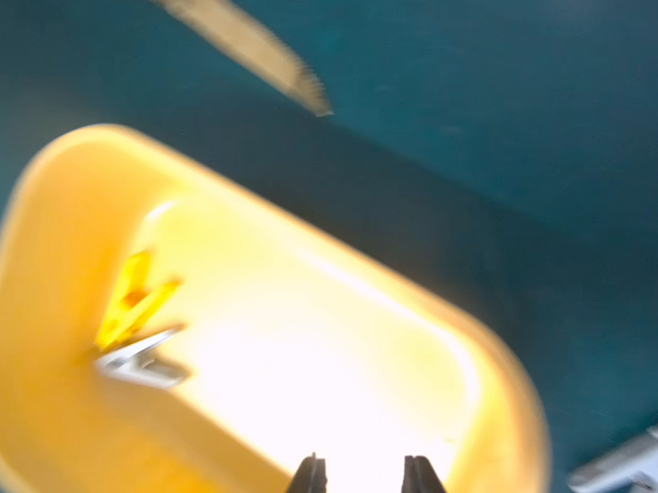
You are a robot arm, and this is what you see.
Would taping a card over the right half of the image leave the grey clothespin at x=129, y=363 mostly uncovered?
yes
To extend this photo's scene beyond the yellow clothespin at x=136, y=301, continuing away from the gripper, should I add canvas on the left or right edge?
left
